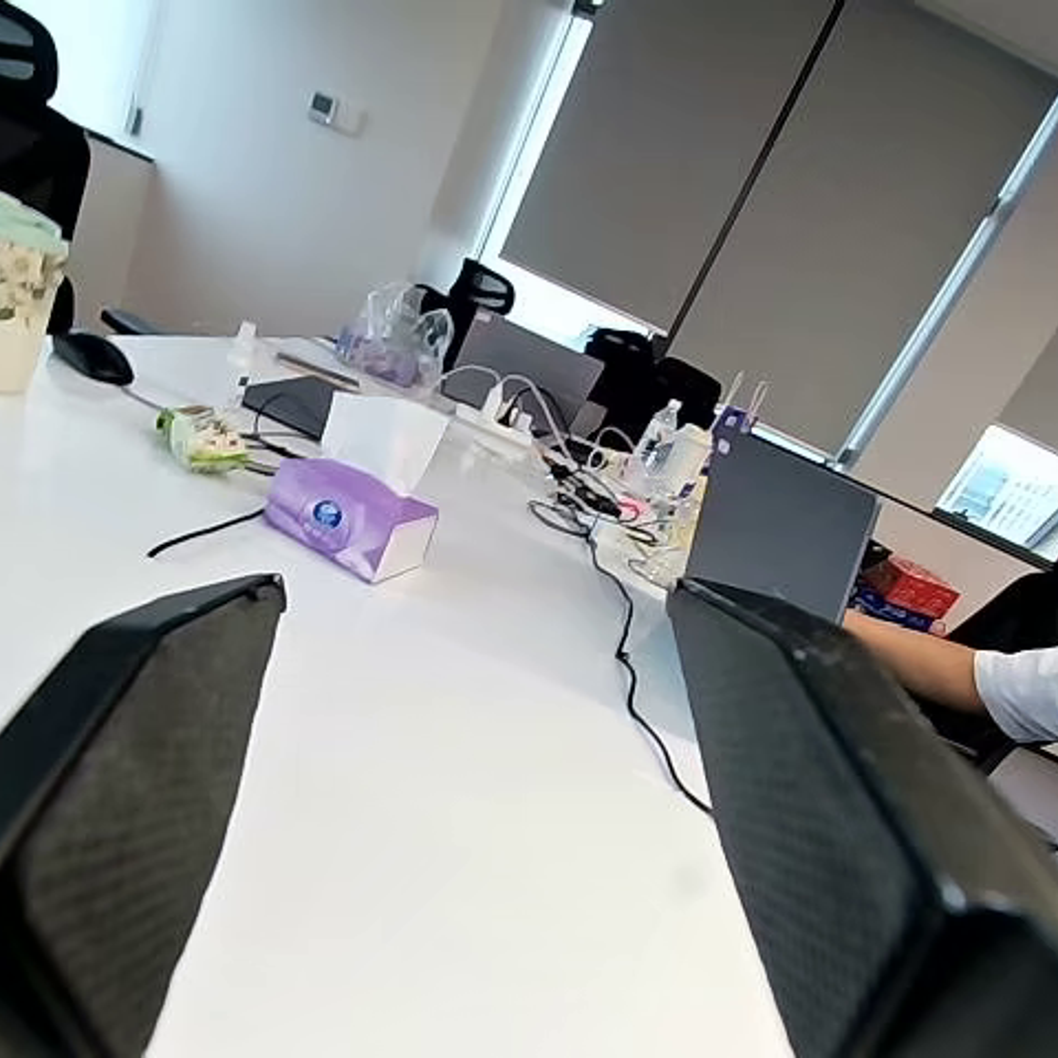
Please check if the tissue at <386, 435>'s width goes beyond 3 centimetres. (yes/no) Answer: Yes
Actual length of the tissue at <386, 435>, please. Roughly is fine. Don't use digits. Answer: Ten centimetres
